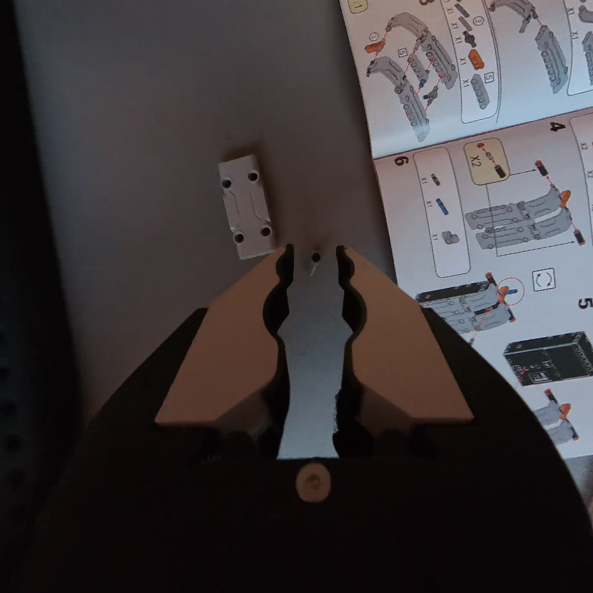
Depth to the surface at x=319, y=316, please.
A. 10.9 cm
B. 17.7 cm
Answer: B. 17.7 cm
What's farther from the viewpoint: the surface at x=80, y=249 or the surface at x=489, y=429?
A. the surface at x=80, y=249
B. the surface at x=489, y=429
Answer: A. the surface at x=80, y=249
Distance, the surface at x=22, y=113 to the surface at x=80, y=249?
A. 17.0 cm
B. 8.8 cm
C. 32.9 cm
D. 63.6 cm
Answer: B. 8.8 cm
